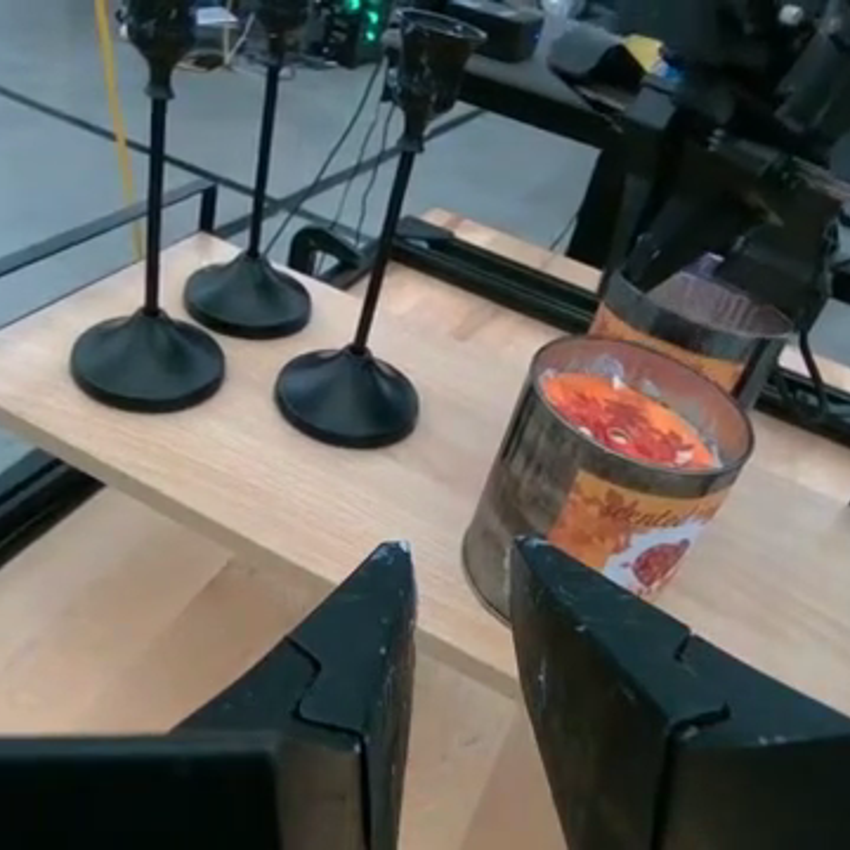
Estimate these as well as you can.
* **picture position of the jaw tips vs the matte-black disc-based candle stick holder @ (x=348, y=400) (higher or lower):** lower
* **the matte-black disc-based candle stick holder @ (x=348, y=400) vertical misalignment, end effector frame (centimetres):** 4.8 down
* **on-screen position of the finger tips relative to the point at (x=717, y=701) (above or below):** above
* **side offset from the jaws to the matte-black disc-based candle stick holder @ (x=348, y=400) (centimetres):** 2.7 to the left
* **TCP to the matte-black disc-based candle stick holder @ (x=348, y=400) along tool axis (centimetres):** 23.2
